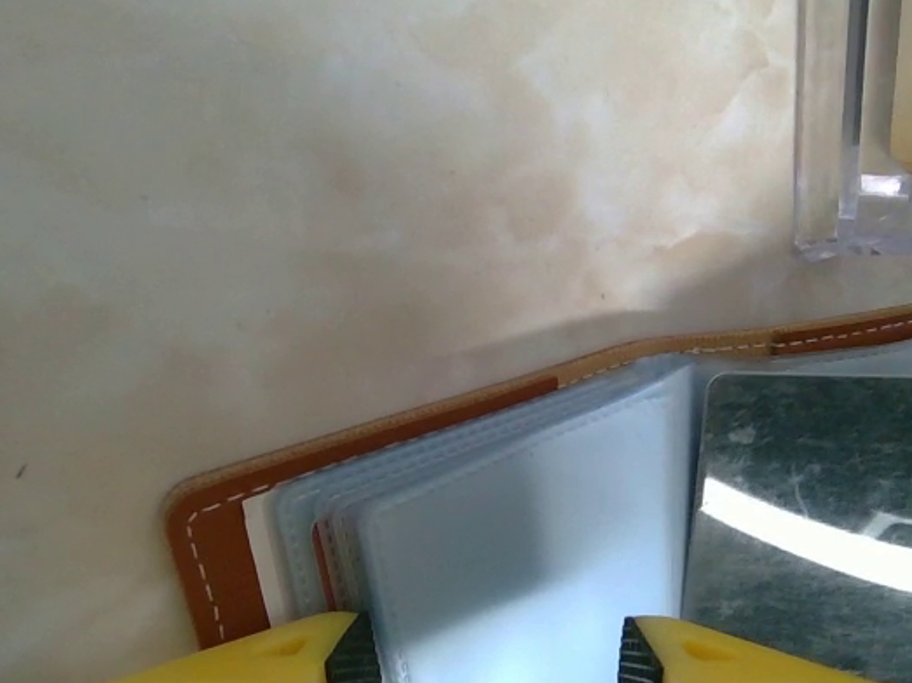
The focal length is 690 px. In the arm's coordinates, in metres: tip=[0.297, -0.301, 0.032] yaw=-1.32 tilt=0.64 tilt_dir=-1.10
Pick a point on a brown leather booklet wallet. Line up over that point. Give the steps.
Brown leather booklet wallet: pixel (206, 549)
Going straight down, the gripper lands at: (478, 631)
Offset right in the picture ≈ -0.032 m
Offset up in the picture ≈ 0.017 m
Picture right, in the arm's axes = (cos(yaw), sin(yaw)) = (cos(-1.32), sin(-1.32)) = (0.248, -0.969)
Picture up, in the arm's axes = (-sin(yaw), cos(yaw)) = (0.969, 0.248)
Move = offset right * picture right + offset up * picture up = -0.032 * (0.248, -0.969) + 0.017 * (0.969, 0.248) = (0.009, 0.035) m
Goal = tip + move = (0.297, -0.301) + (0.009, 0.035) = (0.306, -0.266) m
Distance to move = sqrt(0.009^2 + 0.035^2) = 0.036 m
Lined up before moving (within 0.02 m)? 0.036 >= 0.02, so no
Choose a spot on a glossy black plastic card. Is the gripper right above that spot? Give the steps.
Glossy black plastic card: pixel (832, 537)
Going straight down, the gripper lands at: (478, 631)
Offset right in the picture ≈ 0.060 m
Offset up in the picture ≈ 0.003 m
Picture right, in the arm's axes = (cos(yaw), sin(yaw)) = (cos(-1.32), sin(-1.32)) = (0.248, -0.969)
Picture up, in the arm's axes = (-sin(yaw), cos(yaw)) = (0.969, 0.248)
Move = offset right * picture right + offset up * picture up = 0.060 * (0.248, -0.969) + 0.003 * (0.969, 0.248) = (0.018, -0.057) m
Goal = tip + move = (0.297, -0.301) + (0.018, -0.057) = (0.315, -0.358) m
Distance to move = sqrt(0.018^2 + (-0.057)^2) = 0.060 m
Lined up (within 0.02 m)? 0.060 >= 0.02, so no
